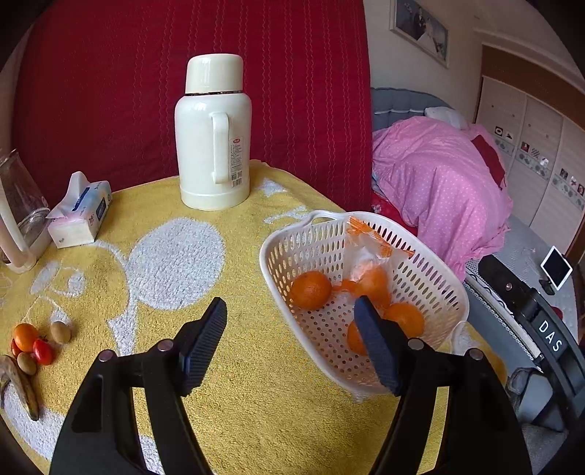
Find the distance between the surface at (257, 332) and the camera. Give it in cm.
approximately 20 cm

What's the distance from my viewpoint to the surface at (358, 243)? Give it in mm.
approximately 217 mm

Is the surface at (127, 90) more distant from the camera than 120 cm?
no

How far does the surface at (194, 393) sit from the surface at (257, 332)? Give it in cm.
approximately 8 cm

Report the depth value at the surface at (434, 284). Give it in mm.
approximately 193 mm

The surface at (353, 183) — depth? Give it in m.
approximately 1.09 m

